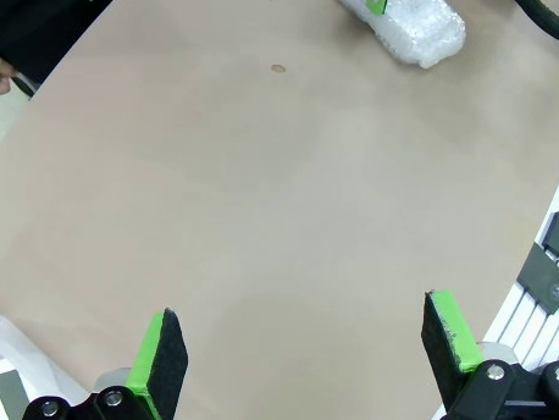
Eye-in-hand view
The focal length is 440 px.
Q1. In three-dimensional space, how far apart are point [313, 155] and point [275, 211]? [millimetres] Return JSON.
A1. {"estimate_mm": 73}

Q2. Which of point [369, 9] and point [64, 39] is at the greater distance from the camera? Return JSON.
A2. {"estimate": "point [64, 39]"}

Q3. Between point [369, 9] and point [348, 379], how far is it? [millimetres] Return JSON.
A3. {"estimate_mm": 403}

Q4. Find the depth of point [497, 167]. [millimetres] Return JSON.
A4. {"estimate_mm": 466}

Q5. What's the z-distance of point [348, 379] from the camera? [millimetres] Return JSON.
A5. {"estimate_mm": 432}

